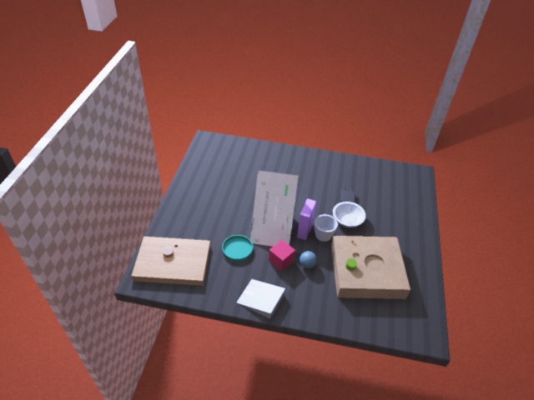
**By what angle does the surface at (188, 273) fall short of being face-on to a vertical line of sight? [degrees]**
0

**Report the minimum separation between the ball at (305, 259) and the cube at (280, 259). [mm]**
14

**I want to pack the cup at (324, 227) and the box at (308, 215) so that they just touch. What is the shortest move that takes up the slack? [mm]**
9

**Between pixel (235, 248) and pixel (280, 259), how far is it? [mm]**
126

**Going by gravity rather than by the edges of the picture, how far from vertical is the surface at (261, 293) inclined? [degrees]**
74

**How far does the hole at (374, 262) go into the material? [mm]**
8

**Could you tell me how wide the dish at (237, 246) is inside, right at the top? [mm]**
70

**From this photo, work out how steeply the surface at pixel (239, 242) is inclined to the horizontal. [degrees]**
2

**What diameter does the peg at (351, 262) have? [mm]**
24

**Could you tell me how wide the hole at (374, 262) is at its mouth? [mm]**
47

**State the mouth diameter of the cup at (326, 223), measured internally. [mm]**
51

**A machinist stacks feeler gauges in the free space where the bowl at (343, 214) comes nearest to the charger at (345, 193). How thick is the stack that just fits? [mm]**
14

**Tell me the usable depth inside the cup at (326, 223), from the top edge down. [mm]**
40

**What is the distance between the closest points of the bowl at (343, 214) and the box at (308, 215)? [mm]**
52

